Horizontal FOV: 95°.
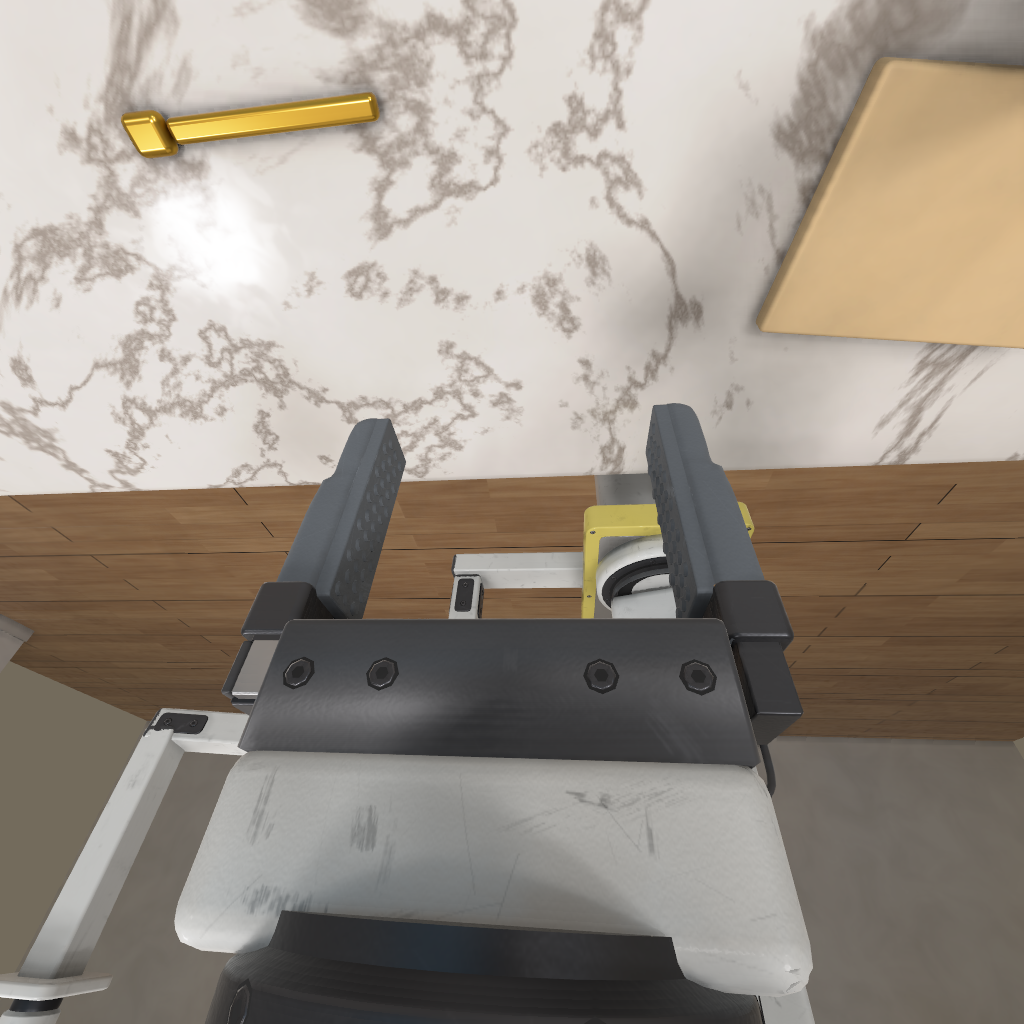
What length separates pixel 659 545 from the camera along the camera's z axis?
0.44 m

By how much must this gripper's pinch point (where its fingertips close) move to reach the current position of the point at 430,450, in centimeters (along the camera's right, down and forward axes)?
(-9.3, -4.7, 38.8)

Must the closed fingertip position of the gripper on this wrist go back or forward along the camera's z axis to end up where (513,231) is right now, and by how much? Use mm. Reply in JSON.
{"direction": "forward", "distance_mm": 215}

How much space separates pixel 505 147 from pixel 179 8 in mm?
195

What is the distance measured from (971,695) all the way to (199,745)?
4.76m

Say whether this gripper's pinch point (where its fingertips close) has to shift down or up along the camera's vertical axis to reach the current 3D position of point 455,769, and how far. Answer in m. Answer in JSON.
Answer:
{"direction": "down", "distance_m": 0.054}

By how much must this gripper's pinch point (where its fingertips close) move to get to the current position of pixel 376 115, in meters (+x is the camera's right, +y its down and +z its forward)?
(-0.087, -0.226, 0.161)

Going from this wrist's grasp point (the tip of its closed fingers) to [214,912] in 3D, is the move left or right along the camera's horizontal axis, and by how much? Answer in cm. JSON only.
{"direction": "left", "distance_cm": 3.5}

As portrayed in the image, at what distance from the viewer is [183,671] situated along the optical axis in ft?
12.35

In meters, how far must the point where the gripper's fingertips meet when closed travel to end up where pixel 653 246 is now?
0.30

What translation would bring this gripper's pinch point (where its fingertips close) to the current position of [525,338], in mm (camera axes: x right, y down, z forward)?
(10, -131, 280)

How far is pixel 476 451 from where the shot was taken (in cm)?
51.4

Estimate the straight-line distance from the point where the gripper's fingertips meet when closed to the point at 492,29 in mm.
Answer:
288

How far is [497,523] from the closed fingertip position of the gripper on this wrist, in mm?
1963

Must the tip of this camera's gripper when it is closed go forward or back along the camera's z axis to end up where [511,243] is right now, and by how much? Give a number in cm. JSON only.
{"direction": "forward", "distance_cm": 22.2}

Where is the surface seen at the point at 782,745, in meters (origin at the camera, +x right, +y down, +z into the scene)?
(2.478, 2.139, 4.252)

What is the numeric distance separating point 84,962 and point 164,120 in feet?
1.96

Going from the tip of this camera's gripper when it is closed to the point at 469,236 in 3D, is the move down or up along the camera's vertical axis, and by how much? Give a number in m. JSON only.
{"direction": "up", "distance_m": 0.185}

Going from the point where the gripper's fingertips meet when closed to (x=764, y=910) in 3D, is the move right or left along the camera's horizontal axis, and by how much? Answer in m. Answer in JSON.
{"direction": "right", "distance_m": 0.023}

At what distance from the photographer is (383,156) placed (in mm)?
313
